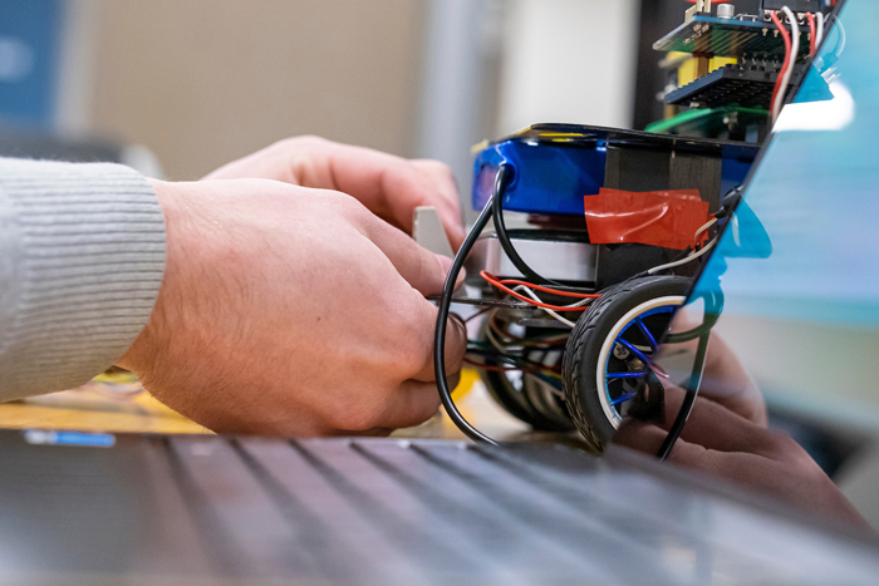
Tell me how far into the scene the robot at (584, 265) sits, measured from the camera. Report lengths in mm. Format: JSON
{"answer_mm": 327}
